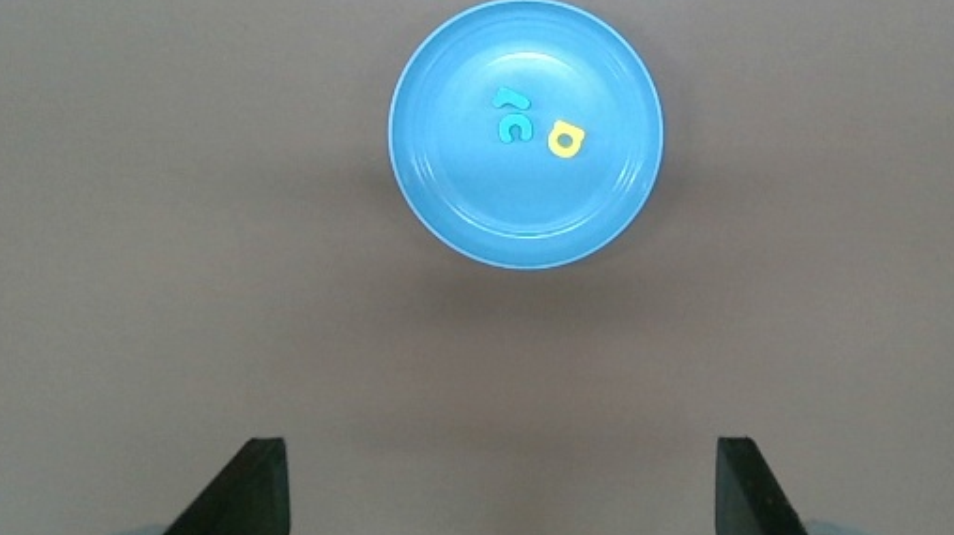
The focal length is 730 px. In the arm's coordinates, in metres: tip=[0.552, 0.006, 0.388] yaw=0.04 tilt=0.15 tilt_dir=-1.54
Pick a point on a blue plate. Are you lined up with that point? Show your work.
Blue plate: at (526, 109)
Spot straight below the gripper: (537, 139)
Gap right in the image ≈ -0.007 m
Gap up in the image ≈ 0.022 m
Image right, in the arm's axes = (cos(yaw), sin(yaw)) = (cos(0.04), sin(0.04)) = (0.999, 0.040)
Image up, in the arm's axes = (-sin(yaw), cos(yaw)) = (-0.040, 0.999)
Move = gap right × image right + gap up × image up = -0.007 × (0.999, 0.040) + 0.022 × (-0.040, 0.999) = (-0.008, 0.022) m
New position = tip + move = (0.552, 0.006) + (-0.008, 0.022) = (0.544, 0.028) m
Length of the move = √((-0.008)² + 0.022²) = 0.023 m
Lined up (within 0.02 m)? 0.023 ≥ 0.02, so no
